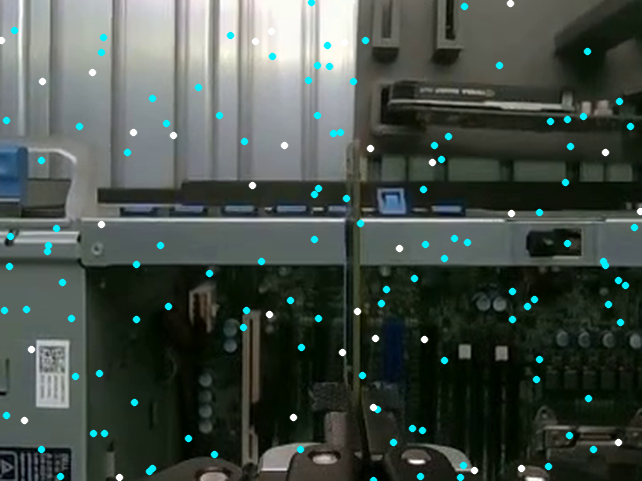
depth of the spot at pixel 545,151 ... 404 mm.
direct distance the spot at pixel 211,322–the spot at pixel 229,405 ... 54 mm.
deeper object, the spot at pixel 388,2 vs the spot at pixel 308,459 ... The spot at pixel 388,2.
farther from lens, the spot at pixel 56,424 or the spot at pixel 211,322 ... The spot at pixel 211,322.
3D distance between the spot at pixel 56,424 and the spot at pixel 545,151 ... 301 mm.
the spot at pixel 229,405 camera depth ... 408 mm.
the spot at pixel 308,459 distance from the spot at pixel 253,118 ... 321 mm.
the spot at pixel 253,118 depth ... 412 mm.
